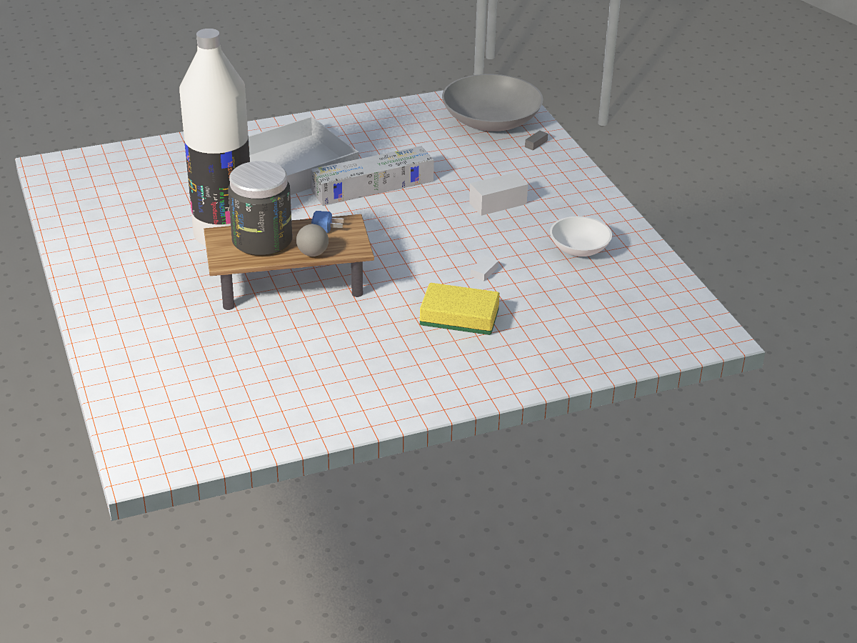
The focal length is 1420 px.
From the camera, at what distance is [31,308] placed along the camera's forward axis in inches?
136.36

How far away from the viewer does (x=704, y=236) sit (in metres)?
3.77

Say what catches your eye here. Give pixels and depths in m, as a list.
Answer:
- sponge (459,308): 1.867 m
- jar (260,208): 1.837 m

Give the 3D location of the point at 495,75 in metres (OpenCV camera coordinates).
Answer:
(0.112, -0.412, 2.378)

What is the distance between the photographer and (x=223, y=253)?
1891 mm

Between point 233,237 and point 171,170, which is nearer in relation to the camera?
point 233,237

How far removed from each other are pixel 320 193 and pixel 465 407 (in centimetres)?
51.0

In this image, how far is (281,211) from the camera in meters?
1.85

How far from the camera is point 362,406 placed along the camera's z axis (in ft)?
5.74

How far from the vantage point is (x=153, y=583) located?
9.036 feet

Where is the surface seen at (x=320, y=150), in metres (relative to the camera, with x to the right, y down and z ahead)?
(-0.171, -0.270, 2.242)

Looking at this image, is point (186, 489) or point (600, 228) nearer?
point (186, 489)

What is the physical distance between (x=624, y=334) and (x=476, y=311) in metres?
0.20

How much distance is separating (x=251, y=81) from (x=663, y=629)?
2.42m

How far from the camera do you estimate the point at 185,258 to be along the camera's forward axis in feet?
6.56

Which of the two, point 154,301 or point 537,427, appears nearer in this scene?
point 154,301

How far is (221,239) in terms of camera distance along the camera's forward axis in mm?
1918

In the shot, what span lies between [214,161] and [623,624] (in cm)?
128.1
